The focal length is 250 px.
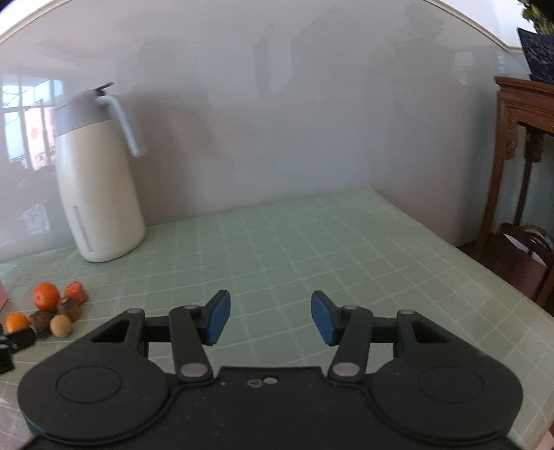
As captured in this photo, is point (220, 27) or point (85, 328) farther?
point (220, 27)

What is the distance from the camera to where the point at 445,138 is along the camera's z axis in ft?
1.785

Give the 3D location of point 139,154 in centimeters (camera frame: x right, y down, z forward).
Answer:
(-18.1, -11.2, 31.0)

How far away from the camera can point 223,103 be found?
40.8 cm

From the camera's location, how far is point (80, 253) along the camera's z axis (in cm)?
37.7

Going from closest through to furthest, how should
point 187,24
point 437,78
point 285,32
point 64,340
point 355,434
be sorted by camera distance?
point 355,434
point 64,340
point 187,24
point 285,32
point 437,78

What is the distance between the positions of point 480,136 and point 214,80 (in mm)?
786

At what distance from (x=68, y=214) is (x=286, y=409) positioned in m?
0.416

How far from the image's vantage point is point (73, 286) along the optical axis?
0.254 m

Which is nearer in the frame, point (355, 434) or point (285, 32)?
point (355, 434)

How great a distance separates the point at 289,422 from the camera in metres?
0.041

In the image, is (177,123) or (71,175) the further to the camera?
(177,123)

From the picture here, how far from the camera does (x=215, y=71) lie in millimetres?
379

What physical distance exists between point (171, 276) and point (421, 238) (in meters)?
0.349

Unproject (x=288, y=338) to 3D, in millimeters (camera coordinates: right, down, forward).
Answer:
(15, 88, 211)

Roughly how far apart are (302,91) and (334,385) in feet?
1.599

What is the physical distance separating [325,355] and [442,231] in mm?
694

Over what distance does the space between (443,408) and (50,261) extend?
0.556 meters

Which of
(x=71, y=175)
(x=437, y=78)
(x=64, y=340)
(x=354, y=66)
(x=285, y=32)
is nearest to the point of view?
(x=64, y=340)

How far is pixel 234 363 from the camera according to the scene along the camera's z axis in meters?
0.192

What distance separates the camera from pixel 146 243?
0.385m

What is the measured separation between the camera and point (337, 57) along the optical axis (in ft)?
1.345

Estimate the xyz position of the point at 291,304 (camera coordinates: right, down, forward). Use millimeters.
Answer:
(20, 67, 249)
